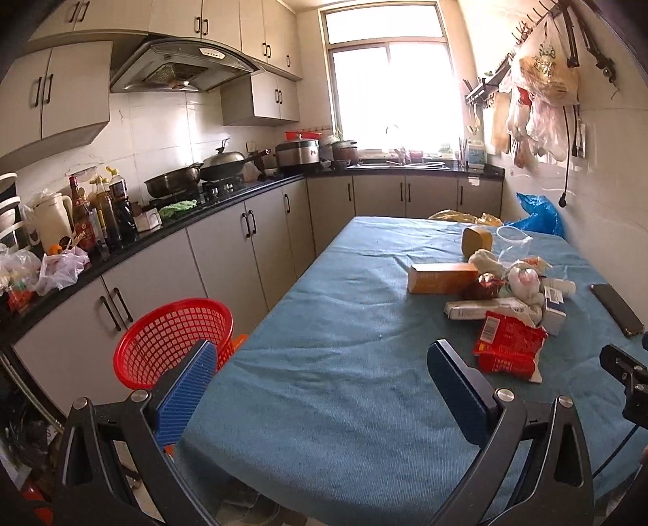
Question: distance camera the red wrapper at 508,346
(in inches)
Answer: roughly 8.8 in

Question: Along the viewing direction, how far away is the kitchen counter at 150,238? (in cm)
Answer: roughly 68.8 cm

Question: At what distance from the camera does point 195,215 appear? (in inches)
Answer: roughly 34.7 in

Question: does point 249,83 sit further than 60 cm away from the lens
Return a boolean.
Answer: true

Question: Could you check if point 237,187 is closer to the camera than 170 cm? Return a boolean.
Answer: true

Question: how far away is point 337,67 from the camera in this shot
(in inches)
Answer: roughly 70.9 in

